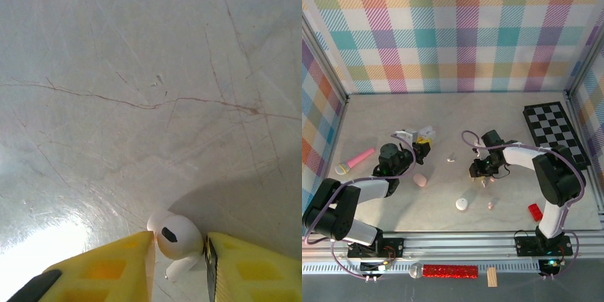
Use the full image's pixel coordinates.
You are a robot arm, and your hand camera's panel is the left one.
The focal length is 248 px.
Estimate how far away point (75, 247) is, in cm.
14.5
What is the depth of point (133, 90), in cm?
9.4
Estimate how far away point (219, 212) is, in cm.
8.8
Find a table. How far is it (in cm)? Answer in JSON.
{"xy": [169, 94], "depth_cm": 8.6}
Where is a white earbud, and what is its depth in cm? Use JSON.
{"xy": [175, 240], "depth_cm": 8.7}
